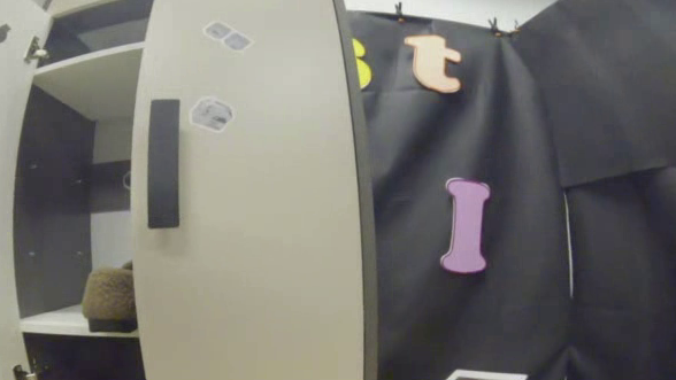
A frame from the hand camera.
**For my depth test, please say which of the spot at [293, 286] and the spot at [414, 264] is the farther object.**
the spot at [414, 264]

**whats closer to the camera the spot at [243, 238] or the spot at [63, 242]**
the spot at [243, 238]

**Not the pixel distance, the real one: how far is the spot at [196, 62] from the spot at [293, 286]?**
approximately 320 millimetres

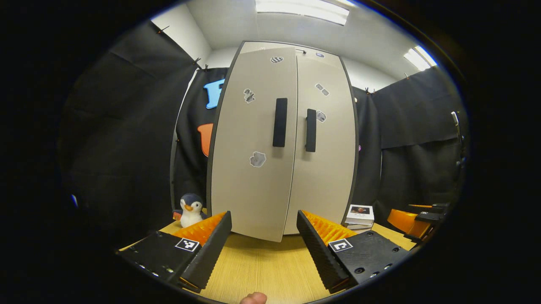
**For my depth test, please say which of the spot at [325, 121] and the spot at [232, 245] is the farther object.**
the spot at [232, 245]

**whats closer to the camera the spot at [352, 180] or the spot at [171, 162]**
the spot at [352, 180]

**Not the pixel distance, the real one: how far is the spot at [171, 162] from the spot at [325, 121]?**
approximately 1093 millimetres

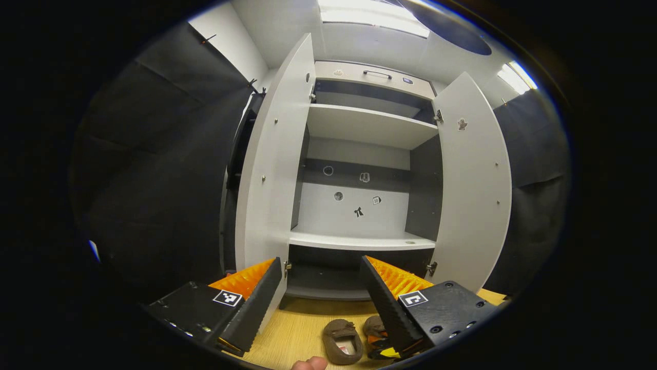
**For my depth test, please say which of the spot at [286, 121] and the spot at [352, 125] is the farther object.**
the spot at [352, 125]

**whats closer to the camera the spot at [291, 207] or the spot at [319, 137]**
the spot at [291, 207]

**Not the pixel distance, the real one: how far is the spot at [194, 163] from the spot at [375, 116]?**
approximately 870 millimetres

